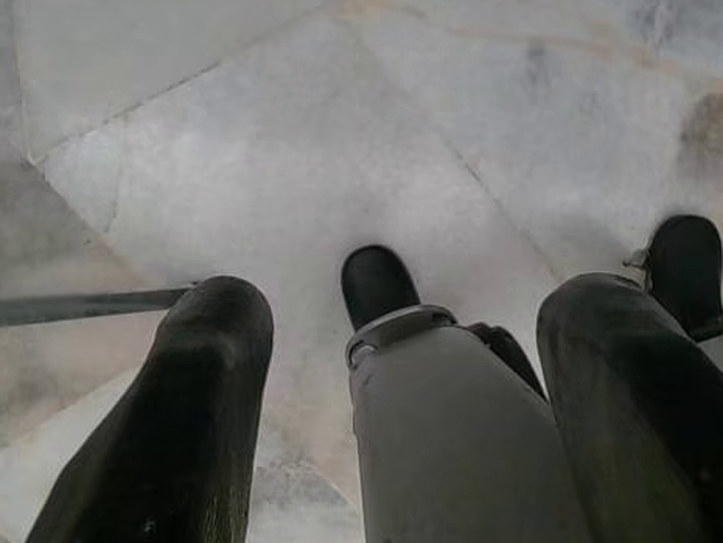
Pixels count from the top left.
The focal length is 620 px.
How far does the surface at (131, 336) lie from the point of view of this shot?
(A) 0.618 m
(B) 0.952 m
A
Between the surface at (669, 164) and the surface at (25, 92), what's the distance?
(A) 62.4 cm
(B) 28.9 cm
A
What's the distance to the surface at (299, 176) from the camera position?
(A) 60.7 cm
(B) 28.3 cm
A
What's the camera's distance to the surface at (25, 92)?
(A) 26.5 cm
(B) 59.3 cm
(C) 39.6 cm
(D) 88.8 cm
B
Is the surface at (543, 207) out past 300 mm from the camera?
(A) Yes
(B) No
A
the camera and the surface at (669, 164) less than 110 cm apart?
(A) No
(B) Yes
B
